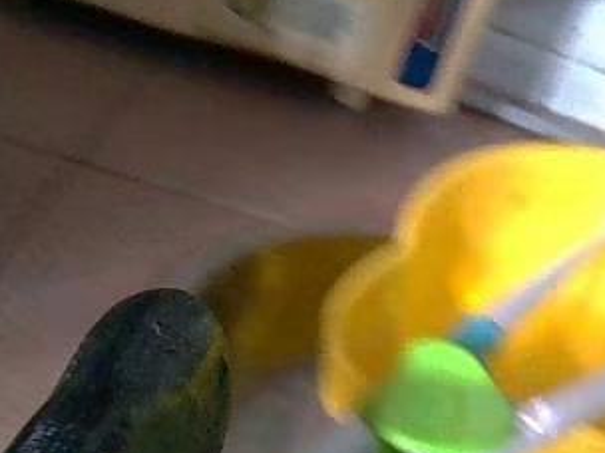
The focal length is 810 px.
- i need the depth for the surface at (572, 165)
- 22.5cm
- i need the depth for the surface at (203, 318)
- 9.6cm
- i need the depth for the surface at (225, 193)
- 29.4cm
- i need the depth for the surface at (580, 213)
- 22.6cm
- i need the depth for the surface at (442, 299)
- 21.0cm
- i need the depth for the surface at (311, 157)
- 34.3cm
